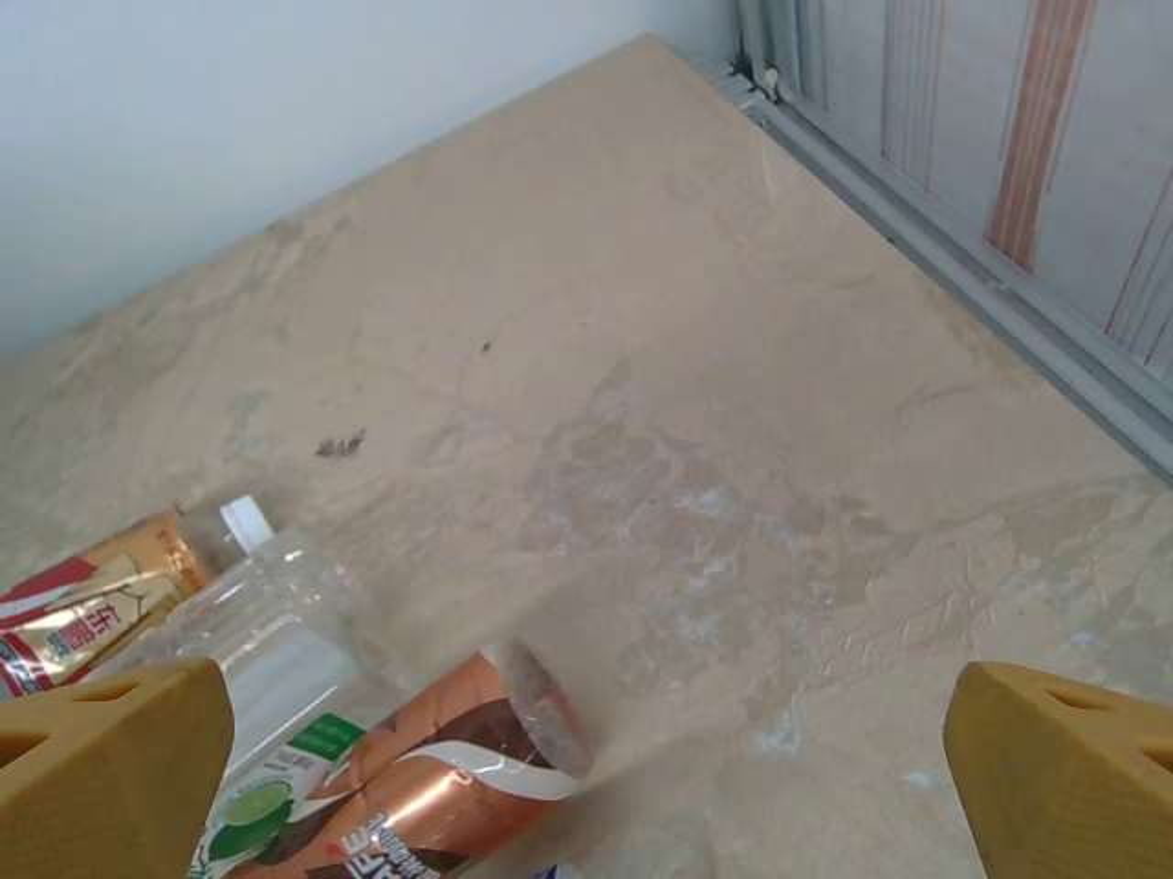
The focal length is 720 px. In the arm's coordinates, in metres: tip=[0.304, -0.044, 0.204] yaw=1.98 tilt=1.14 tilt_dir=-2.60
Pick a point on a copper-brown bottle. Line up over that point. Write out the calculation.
Copper-brown bottle: pixel (422, 779)
Where the gripper would land: (753, 869)
Offset right in the picture ≈ -0.093 m
Offset up in the picture ≈ 0.021 m
Picture right, in the arm's axes = (cos(yaw), sin(yaw)) = (cos(1.98), sin(1.98)) = (-0.398, 0.917)
Picture up, in the arm's axes = (-sin(yaw), cos(yaw)) = (-0.917, -0.398)
Move = offset right * picture right + offset up * picture up = -0.093 * (-0.398, 0.917) + 0.021 * (-0.917, -0.398) = (0.018, -0.094) m
New position = tip + move = (0.304, -0.044) + (0.018, -0.094) = (0.322, -0.138) m
Length of the move = sqrt(0.018^2 + (-0.094)^2) = 0.096 m
Lined up before moving (within 0.02 m)? 0.096 >= 0.02, so no
